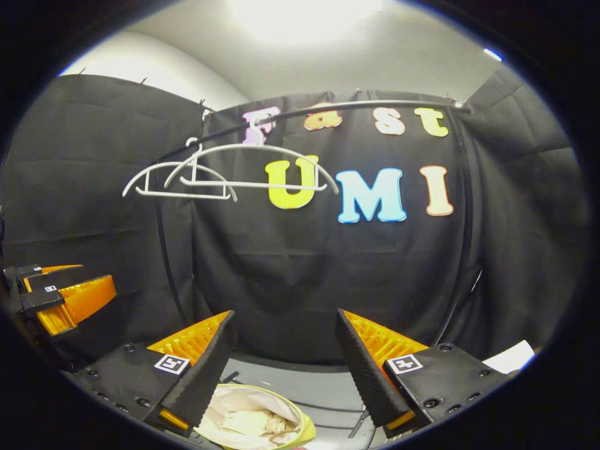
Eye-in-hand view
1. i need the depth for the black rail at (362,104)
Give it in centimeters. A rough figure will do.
About 31 cm.
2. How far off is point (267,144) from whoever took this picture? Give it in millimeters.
I'd say 1104 mm.
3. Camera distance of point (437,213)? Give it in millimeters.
Close to 801 mm.
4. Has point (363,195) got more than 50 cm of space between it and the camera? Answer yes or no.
yes
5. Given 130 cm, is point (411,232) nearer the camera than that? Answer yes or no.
yes
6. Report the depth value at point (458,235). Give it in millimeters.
About 747 mm.
